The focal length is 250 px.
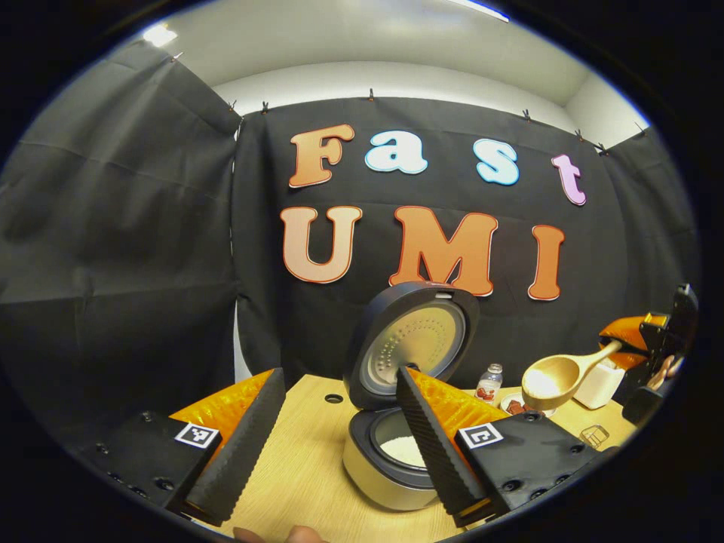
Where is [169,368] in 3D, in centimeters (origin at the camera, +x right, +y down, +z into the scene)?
(-57.3, 33.6, 49.9)

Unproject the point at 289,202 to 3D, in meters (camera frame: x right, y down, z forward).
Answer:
(-0.268, -0.297, 0.843)

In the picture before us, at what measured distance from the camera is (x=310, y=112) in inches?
32.56

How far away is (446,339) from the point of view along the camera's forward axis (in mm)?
366

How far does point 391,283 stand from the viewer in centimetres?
77.0

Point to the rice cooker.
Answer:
(394, 460)

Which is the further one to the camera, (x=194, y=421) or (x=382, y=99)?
(x=382, y=99)

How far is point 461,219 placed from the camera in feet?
2.39

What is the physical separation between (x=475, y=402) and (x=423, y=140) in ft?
3.05

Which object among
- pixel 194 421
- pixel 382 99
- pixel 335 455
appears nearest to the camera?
pixel 194 421

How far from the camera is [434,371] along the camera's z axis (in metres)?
0.38

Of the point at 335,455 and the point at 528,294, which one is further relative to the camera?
the point at 528,294

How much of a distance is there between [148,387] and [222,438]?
714mm

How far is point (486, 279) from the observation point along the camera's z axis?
716 millimetres

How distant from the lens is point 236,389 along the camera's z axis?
0.10 m

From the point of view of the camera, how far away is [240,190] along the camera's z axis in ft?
2.81

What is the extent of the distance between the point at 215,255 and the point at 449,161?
0.94 meters

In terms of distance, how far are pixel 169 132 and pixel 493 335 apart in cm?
132.7
